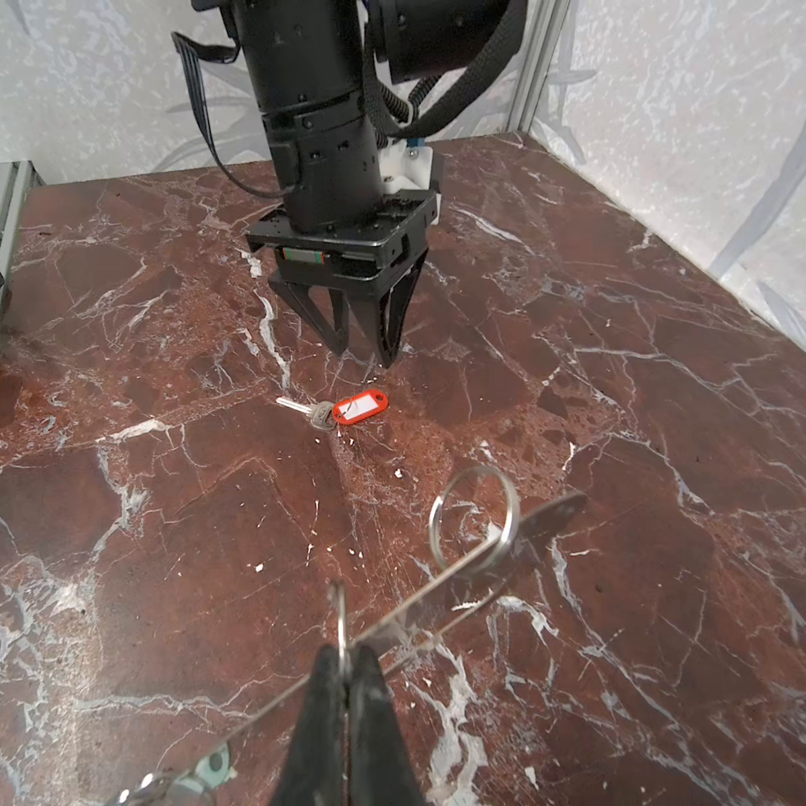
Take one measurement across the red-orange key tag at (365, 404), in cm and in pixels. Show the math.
Actual size ≈ 4.6 cm
Edge pixels: (334, 417), (386, 397)
Size in the image = sqrt((386 - 334)^2 + (417 - 397)^2) = 56 px
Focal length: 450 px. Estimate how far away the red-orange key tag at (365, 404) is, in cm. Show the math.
Distance from the camera = focal length * actual size / size in the image = 450 * 4.6 / 56 = 37.0 cm
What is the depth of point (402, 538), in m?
0.300
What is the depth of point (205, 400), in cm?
36.3
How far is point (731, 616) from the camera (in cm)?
27.7
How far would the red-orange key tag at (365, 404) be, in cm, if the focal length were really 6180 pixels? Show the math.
Distance from the camera = focal length * actual size / size in the image = 6180 * 4.6 / 56 = 507.6 cm
